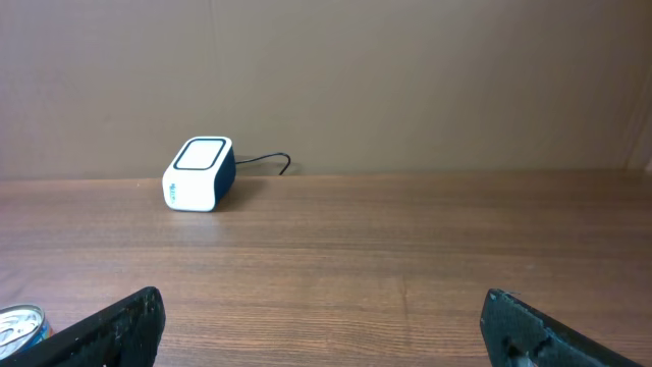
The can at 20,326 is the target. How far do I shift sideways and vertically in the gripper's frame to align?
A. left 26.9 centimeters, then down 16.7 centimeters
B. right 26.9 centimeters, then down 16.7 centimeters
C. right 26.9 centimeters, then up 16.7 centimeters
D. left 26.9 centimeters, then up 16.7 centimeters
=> A.
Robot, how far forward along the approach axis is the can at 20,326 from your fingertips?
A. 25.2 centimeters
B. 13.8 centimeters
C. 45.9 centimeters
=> B.
